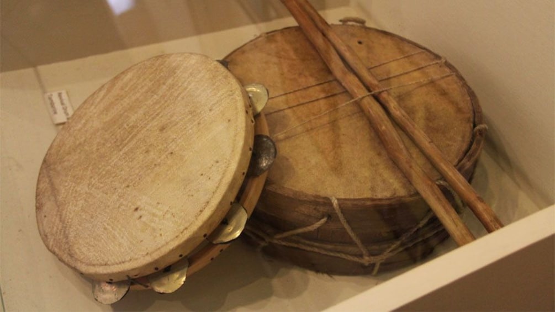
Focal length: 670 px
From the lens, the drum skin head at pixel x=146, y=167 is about 69 cm away.
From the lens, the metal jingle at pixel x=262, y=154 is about 69 cm away.
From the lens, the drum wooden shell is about 73 cm away.
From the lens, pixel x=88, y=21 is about 94 cm away.
